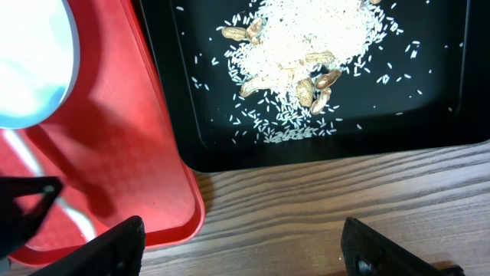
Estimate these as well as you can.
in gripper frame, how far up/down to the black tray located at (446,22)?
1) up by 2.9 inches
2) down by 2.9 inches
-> 1
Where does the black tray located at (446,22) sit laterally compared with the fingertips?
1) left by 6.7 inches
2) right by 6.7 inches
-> 2
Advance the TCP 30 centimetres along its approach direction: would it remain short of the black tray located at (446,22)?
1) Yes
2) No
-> 2
